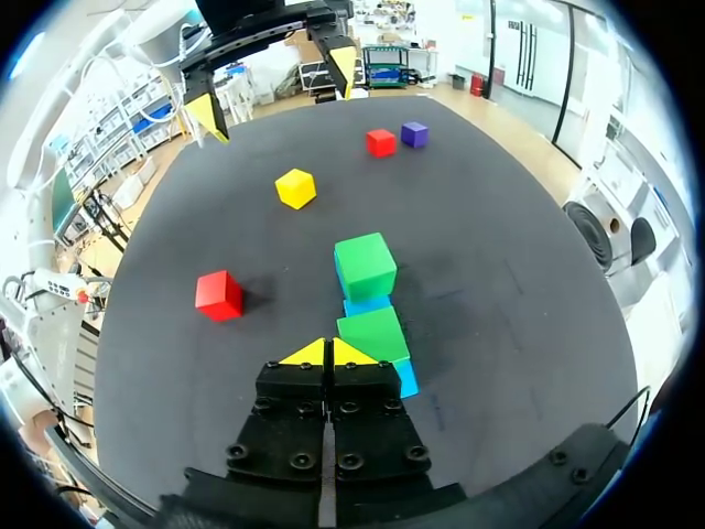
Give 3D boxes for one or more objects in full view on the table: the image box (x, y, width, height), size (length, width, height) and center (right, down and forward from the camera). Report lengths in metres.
red cube: [195, 271, 47, 51], [0.033, 0.031, 0.031], [-0.110, 0.030, 0.174] m

